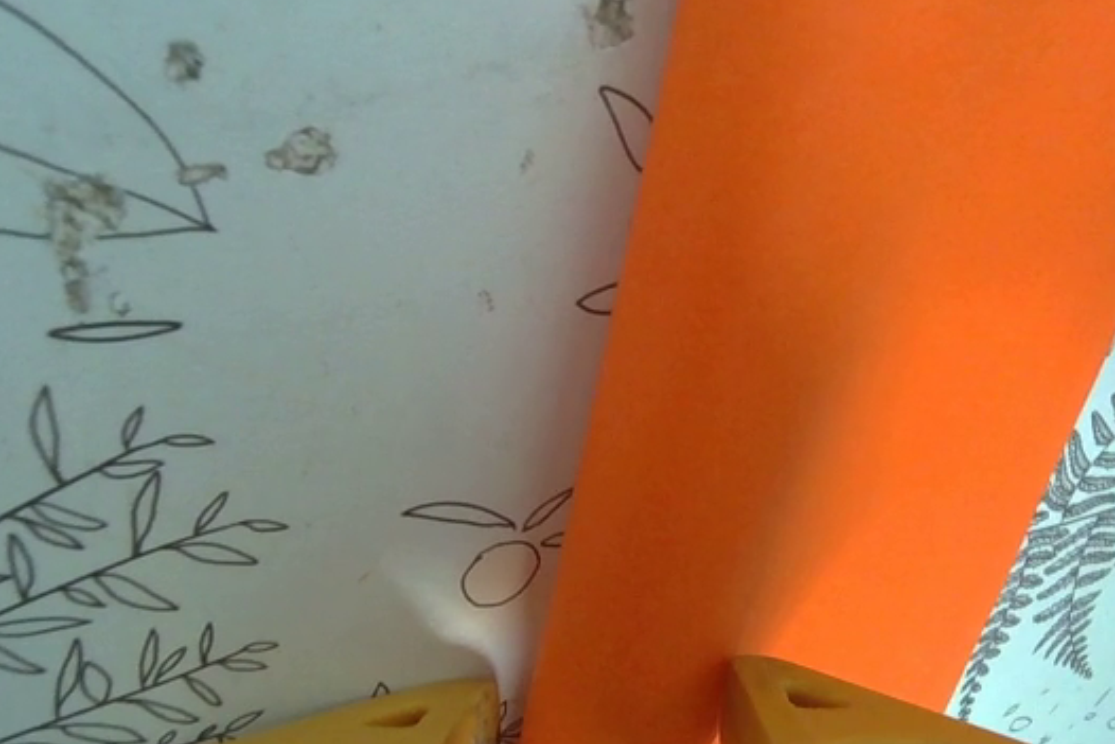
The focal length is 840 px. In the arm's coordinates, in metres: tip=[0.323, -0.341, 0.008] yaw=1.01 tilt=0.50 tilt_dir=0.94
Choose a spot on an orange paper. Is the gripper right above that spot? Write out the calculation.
Orange paper: at (942, 94)
Where the gripper would land: (599, 701)
Error right in the image ≈ 0.037 m
Error up in the image ≈ 0.061 m
Image right, in the arm's axes = (cos(yaw), sin(yaw)) = (cos(1.01), sin(1.01)) = (0.532, 0.847)
Image up, in the arm's axes = (-sin(yaw), cos(yaw)) = (-0.847, 0.532)
Move = error right × image right + error up × image up = 0.037 × (0.532, 0.847) + 0.061 × (-0.847, 0.532) = (-0.032, 0.064) m
Target = tip + move = (0.323, -0.341) + (-0.032, 0.064) = (0.291, -0.277) m
Length of the move = √((-0.032)² + 0.064²) = 0.072 m
Lined up (within 0.02 m)? 0.072 ≥ 0.02, so no
